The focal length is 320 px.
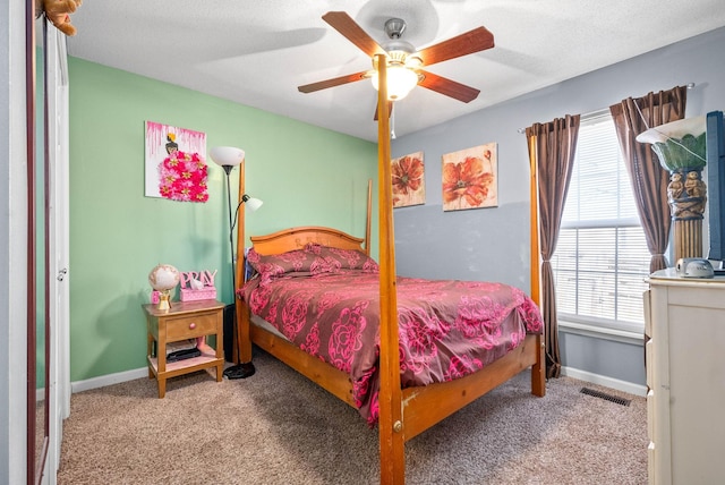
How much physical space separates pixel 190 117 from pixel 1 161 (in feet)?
9.12

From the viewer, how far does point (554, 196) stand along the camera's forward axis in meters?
2.71

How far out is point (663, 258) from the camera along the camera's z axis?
2213 mm

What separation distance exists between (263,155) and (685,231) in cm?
321

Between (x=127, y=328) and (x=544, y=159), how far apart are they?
3708mm

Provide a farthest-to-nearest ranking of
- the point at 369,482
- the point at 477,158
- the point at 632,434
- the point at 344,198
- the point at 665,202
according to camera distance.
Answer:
the point at 344,198, the point at 477,158, the point at 665,202, the point at 632,434, the point at 369,482

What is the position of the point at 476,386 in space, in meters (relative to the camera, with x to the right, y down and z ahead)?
(0.63, 0.80, 1.78)

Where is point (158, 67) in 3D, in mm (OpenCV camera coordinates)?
(-1611, -1379, 2551)

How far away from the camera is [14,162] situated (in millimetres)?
535

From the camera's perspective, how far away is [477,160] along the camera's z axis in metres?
3.34

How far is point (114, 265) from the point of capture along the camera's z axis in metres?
2.53

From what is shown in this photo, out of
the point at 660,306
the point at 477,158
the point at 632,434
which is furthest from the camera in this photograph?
the point at 477,158

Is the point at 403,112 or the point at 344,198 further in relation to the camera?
the point at 344,198

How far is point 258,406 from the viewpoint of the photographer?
216 centimetres

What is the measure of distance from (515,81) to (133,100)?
3174 mm

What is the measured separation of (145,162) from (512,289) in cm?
303

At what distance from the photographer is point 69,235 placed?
2336mm

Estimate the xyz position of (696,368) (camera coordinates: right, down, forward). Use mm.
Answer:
(1015, 384, 985)

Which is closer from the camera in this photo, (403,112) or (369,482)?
(369,482)

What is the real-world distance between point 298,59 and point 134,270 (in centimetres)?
211

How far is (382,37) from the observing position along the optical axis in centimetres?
216

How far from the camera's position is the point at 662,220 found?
220 centimetres

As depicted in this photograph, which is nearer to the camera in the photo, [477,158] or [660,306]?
[660,306]
